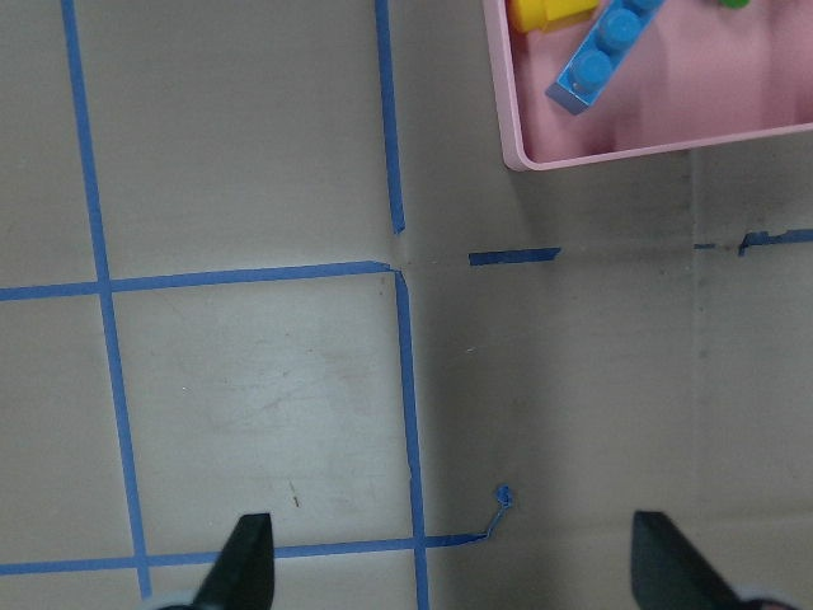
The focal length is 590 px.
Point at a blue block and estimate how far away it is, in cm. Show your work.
Location: (582, 79)
Edges: (586, 34), (623, 60)
Apparent size = sqrt((623 - 586)**2 + (60 - 34)**2) = 45 px
Real size ~ 3.1 cm
Distance from the camera = focal length * real size / apparent size = 590 * 3.1 / 45 = 40.6 cm
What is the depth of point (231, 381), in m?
0.486
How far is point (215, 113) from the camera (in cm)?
45.8
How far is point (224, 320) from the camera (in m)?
0.479
